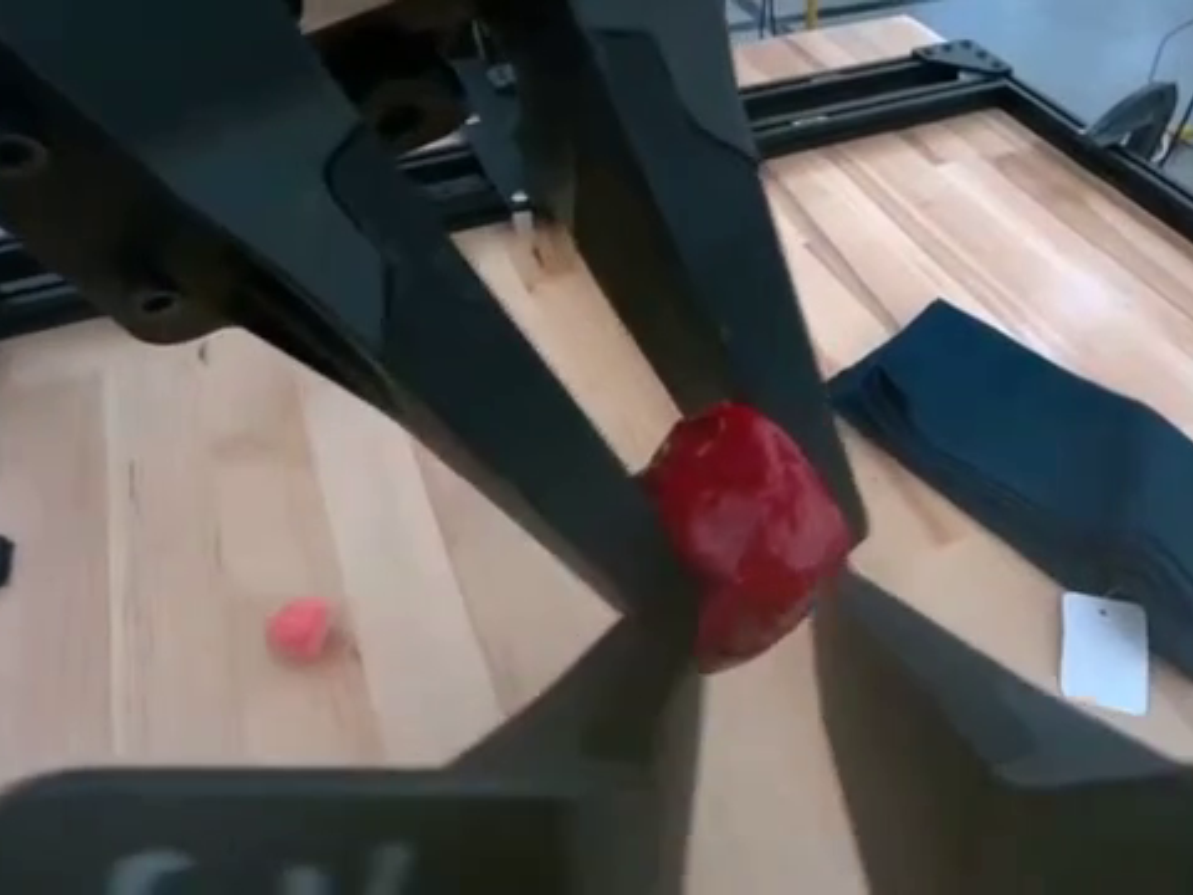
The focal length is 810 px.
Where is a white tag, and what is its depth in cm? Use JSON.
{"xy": [1117, 652], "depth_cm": 34.6}
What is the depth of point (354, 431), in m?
0.414
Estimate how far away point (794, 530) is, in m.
0.095
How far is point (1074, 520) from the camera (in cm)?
37.5
